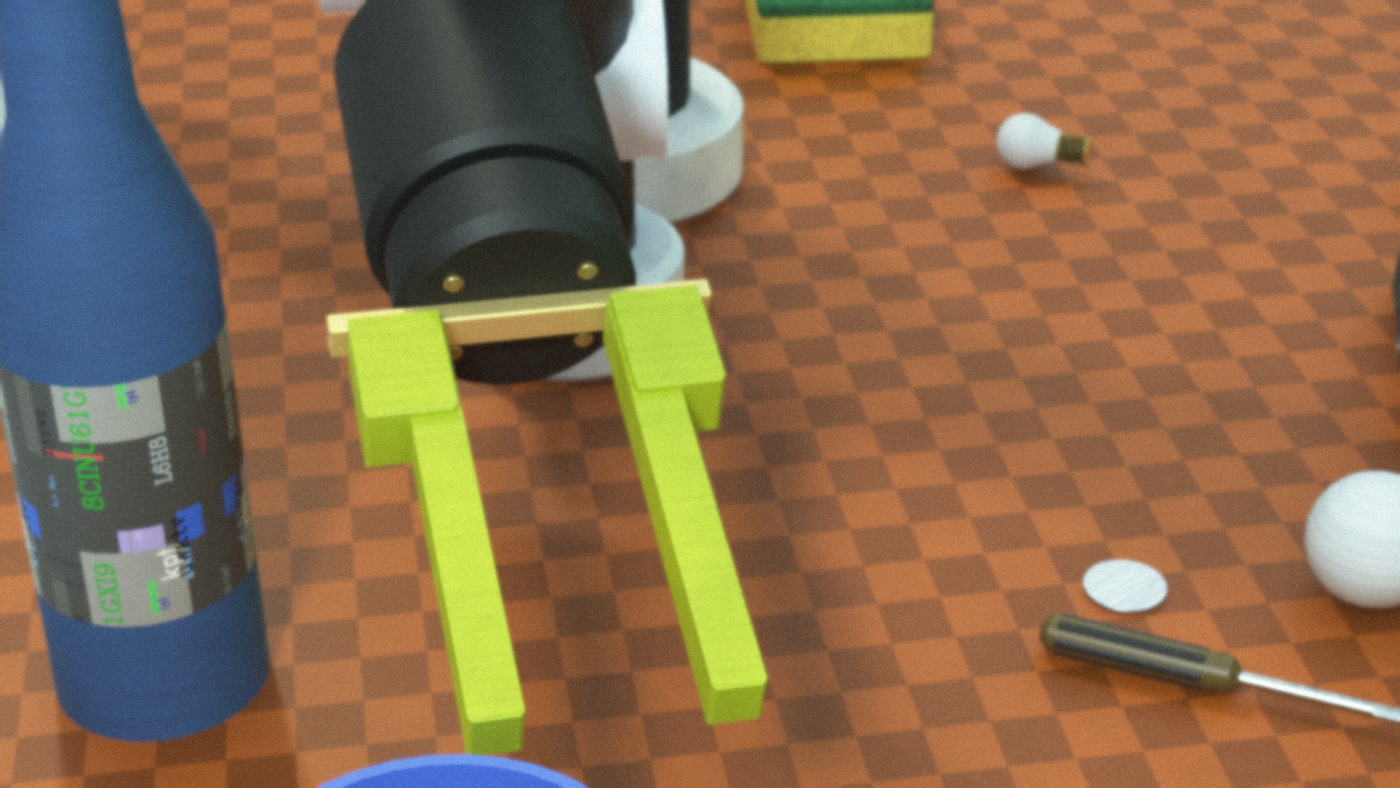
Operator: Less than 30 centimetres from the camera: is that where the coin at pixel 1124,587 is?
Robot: no
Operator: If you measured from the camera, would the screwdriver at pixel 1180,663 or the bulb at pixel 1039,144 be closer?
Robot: the screwdriver
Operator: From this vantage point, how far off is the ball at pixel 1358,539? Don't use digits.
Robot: sixty-eight centimetres
